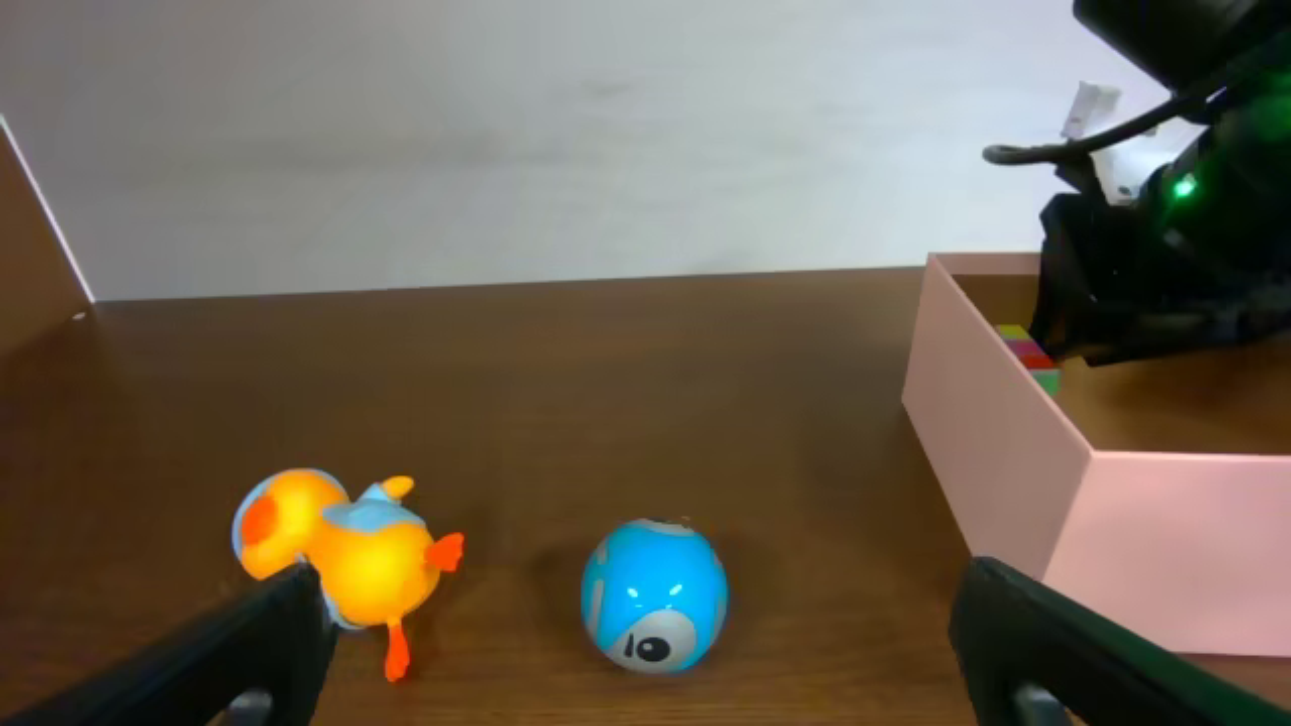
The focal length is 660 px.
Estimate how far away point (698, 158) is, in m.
0.57
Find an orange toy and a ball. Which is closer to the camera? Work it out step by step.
Orange toy: at (366, 543), depth ≈ 27.2 cm
Ball: at (652, 573), depth ≈ 24.4 cm
Comparison: 24.4 < 27.2
Answer: ball
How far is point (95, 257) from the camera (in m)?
0.61
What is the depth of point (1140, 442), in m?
0.38
